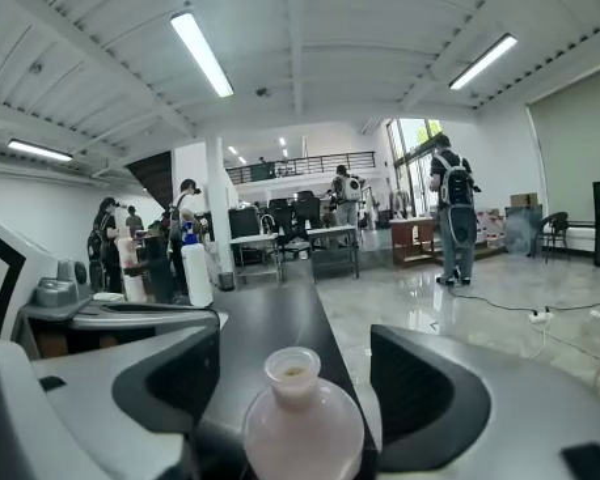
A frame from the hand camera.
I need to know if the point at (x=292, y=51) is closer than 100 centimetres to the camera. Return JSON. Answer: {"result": false}
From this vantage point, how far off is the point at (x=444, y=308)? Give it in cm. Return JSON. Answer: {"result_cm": 172.6}
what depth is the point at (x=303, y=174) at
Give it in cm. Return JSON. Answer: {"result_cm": 510.6}
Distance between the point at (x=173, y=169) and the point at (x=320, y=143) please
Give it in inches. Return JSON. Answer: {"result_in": 145.2}
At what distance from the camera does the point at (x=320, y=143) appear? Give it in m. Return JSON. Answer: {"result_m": 5.012}
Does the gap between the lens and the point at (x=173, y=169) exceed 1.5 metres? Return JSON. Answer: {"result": true}
